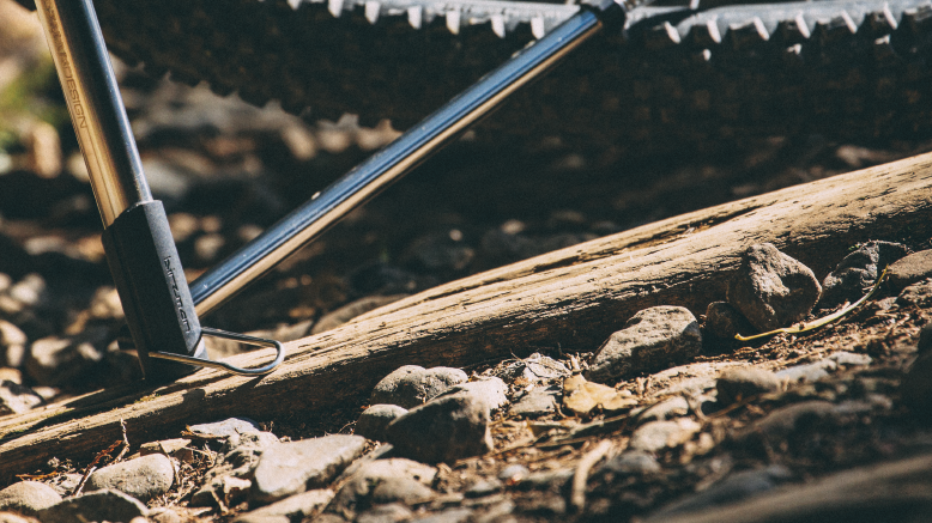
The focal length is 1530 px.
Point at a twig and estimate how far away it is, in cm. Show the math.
Location: (821, 320)
Opposite edges: (738, 342), (889, 271)
Size in the image = √((889 − 738)² + (342 − 271)²) = 167 px
Real size ≈ 6.4 cm
Distance = focal length × real size ÷ size in the image = 1530 × 6.4 ÷ 167 = 58.6 cm
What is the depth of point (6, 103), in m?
0.939
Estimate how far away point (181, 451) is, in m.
0.595
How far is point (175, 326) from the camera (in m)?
0.610
